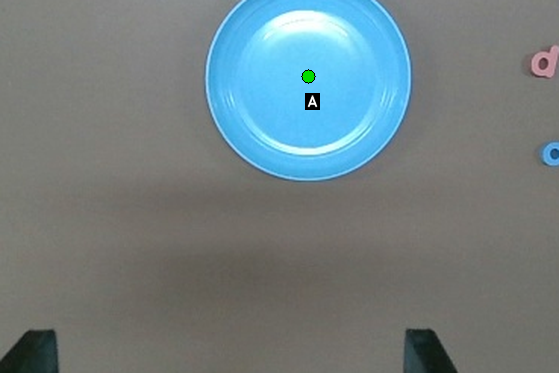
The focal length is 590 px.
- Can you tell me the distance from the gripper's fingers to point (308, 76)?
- 43.5 cm
